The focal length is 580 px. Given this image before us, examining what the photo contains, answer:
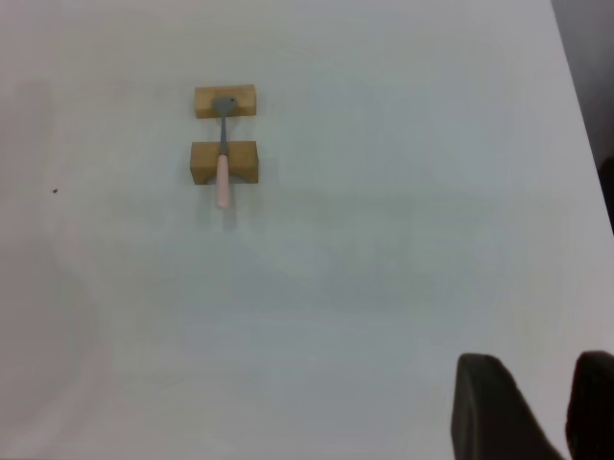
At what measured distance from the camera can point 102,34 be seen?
2.143 feet

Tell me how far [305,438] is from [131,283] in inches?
7.74

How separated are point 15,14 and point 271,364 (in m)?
0.506

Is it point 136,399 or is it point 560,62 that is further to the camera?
point 560,62

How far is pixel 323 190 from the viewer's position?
552mm

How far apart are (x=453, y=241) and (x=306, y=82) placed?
9.16 inches

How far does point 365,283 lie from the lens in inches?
19.86

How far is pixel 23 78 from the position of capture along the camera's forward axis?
620mm

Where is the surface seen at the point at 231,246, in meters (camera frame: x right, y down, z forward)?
(-0.063, 0.011, 0.522)

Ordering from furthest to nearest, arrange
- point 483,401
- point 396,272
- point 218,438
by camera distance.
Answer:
point 396,272 → point 218,438 → point 483,401

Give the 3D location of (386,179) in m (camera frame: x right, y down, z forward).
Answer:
(0.081, -0.053, 0.558)

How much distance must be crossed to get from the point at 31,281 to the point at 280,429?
0.249 m

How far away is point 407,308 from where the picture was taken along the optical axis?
1.617 ft

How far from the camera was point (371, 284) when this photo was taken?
0.504m

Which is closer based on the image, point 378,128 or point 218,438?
point 218,438

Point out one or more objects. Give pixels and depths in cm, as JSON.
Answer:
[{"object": "pink spoon", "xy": [222, 165], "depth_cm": 52.7}]

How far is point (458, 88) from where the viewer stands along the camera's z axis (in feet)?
2.020

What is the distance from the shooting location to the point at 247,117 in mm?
595
